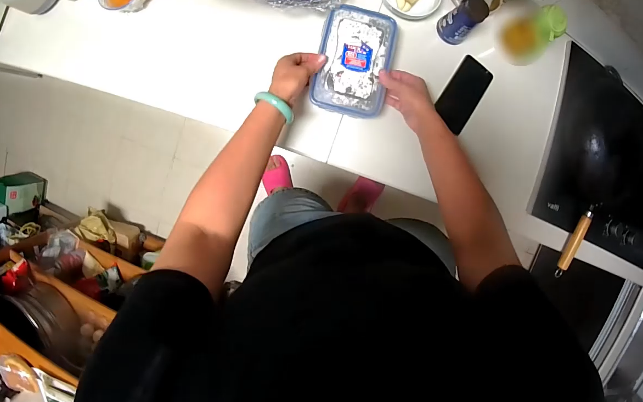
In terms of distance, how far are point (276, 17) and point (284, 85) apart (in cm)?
23.0

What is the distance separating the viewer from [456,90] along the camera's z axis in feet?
2.815

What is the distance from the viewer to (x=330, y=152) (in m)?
0.636

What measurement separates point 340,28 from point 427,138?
0.242m

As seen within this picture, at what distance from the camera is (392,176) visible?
64.6 cm

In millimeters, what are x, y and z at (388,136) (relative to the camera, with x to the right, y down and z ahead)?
(129, -123, 631)

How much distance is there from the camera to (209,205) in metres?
0.381

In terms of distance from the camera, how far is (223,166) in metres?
0.404

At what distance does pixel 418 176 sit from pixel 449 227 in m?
0.211

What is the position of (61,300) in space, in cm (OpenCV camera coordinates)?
(-79.1, 31.4, 76.7)

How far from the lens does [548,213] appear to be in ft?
2.179

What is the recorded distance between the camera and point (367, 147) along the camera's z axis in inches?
24.93

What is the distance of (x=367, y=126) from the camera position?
0.628m

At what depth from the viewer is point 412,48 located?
0.628 m

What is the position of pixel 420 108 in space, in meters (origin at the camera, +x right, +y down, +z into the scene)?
(0.153, -0.141, 0.490)

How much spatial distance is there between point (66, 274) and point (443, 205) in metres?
1.187

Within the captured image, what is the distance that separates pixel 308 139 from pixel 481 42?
19.25 inches

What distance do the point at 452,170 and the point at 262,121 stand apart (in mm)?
274
